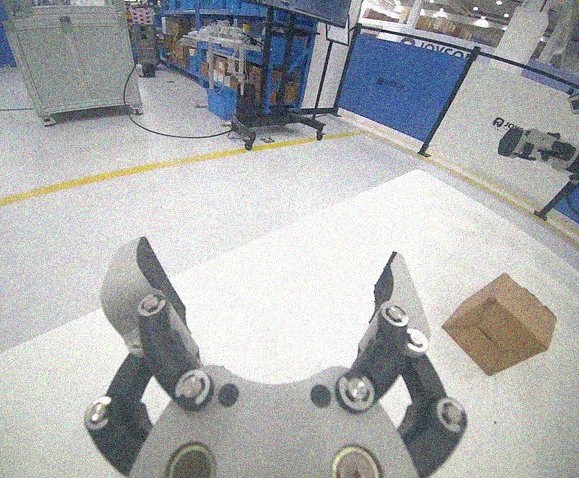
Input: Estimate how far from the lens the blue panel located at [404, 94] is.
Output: Approx. 2.63 m
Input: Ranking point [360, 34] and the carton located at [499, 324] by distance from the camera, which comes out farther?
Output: Point [360, 34]
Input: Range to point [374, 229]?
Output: Approx. 0.42 m
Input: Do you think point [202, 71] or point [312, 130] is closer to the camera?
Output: Point [312, 130]
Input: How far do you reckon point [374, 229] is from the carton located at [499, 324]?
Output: Approx. 0.24 m
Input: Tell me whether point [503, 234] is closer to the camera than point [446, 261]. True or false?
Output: False
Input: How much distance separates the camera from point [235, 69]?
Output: Approx. 2.21 m
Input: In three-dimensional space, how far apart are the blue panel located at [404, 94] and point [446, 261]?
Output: Approx. 3.22 m
